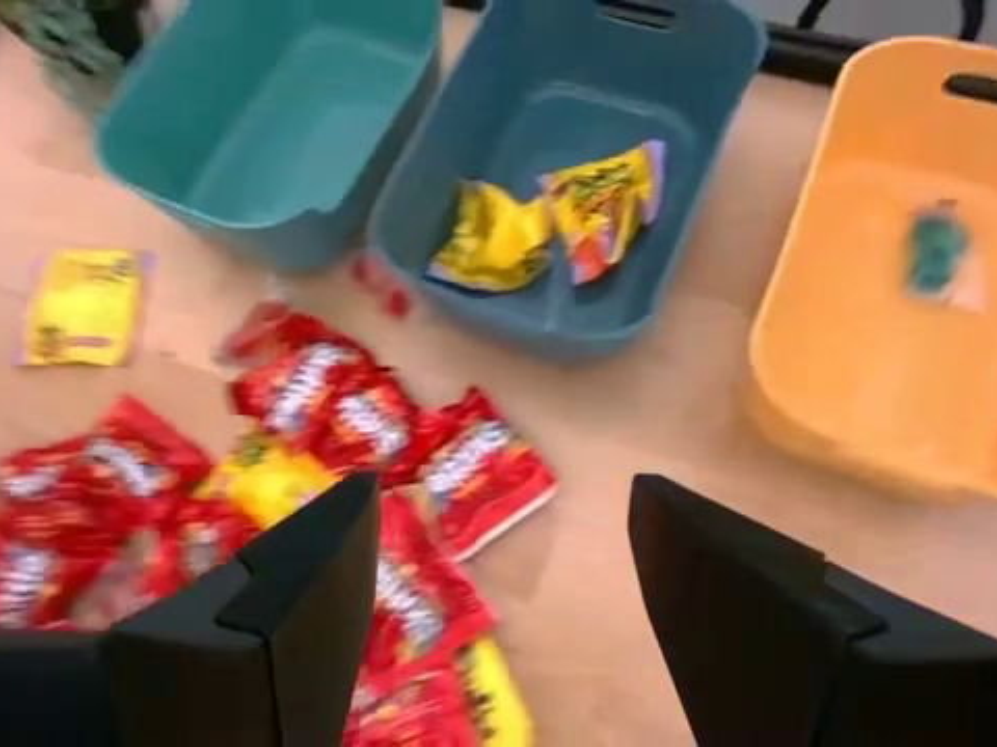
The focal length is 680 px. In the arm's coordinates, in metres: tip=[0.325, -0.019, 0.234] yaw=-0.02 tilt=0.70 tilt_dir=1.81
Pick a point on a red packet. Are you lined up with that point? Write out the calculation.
Red packet: at (487, 476)
Spot straight below the gripper: (569, 565)
Gap right in the image ≈ -0.040 m
Gap up in the image ≈ 0.044 m
Image right, in the arm's axes = (cos(yaw), sin(yaw)) = (cos(-0.02), sin(-0.02)) = (1.000, -0.020)
Image up, in the arm's axes = (-sin(yaw), cos(yaw)) = (0.020, 1.000)
Move = gap right * image right + gap up * image up = -0.040 * (1.000, -0.020) + 0.044 * (0.020, 1.000) = (-0.039, 0.045) m
Goal = tip + move = (0.325, -0.019) + (-0.039, 0.045) = (0.286, 0.026) m
Length of the move = sqrt((-0.039)^2 + 0.045^2) = 0.060 m
Lined up (within 0.02 m)? 0.060 >= 0.02, so no
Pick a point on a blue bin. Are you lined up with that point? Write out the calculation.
Blue bin: at (588, 75)
Spot straight below the gripper: (569, 565)
Gap right in the image ≈ 0.026 m
Gap up in the image ≈ 0.290 m
Image right, in the arm's axes = (cos(yaw), sin(yaw)) = (cos(-0.02), sin(-0.02)) = (1.000, -0.020)
Image up, in the arm's axes = (-sin(yaw), cos(yaw)) = (0.020, 1.000)
Move = gap right * image right + gap up * image up = 0.026 * (1.000, -0.020) + 0.290 * (0.020, 1.000) = (0.032, 0.289) m
Goal = tip + move = (0.325, -0.019) + (0.032, 0.289) = (0.357, 0.270) m
Length of the move = sqrt(0.032^2 + 0.289^2) = 0.291 m
Lined up (within 0.02 m)? 0.291 >= 0.02, so no
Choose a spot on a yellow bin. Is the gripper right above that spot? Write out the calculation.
Yellow bin: at (929, 393)
Spot straight below the gripper: (569, 565)
Gap right in the image ≈ 0.182 m
Gap up in the image ≈ 0.082 m
Image right, in the arm's axes = (cos(yaw), sin(yaw)) = (cos(-0.02), sin(-0.02)) = (1.000, -0.020)
Image up, in the arm's axes = (-sin(yaw), cos(yaw)) = (0.020, 1.000)
Move = gap right * image right + gap up * image up = 0.182 * (1.000, -0.020) + 0.082 * (0.020, 1.000) = (0.184, 0.078) m
Goal = tip + move = (0.325, -0.019) + (0.184, 0.078) = (0.509, 0.059) m
Length of the move = sqrt(0.184^2 + 0.078^2) = 0.200 m
Lined up (within 0.02 m)? 0.200 >= 0.02, so no
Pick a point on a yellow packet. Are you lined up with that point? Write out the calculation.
Yellow packet: at (84, 301)
Spot straight below the gripper: (569, 565)
Gap right in the image ≈ -0.294 m
Gap up in the image ≈ 0.161 m
Image right, in the arm's axes = (cos(yaw), sin(yaw)) = (cos(-0.02), sin(-0.02)) = (1.000, -0.020)
Image up, in the arm's axes = (-sin(yaw), cos(yaw)) = (0.020, 1.000)
Move = gap right * image right + gap up * image up = -0.294 * (1.000, -0.020) + 0.161 * (0.020, 1.000) = (-0.291, 0.167) m
Goal = tip + move = (0.325, -0.019) + (-0.291, 0.167) = (0.034, 0.148) m
Length of the move = sqrt((-0.291)^2 + 0.167^2) = 0.336 m
Lined up (within 0.02 m)? 0.336 >= 0.02, so no
